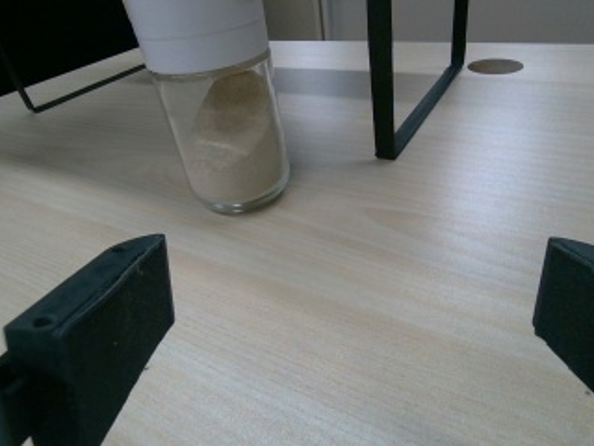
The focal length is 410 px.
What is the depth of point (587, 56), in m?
0.482
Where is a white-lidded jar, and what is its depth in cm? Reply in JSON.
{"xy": [203, 36], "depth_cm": 22.0}
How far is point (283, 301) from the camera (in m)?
0.218
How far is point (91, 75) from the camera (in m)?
0.652
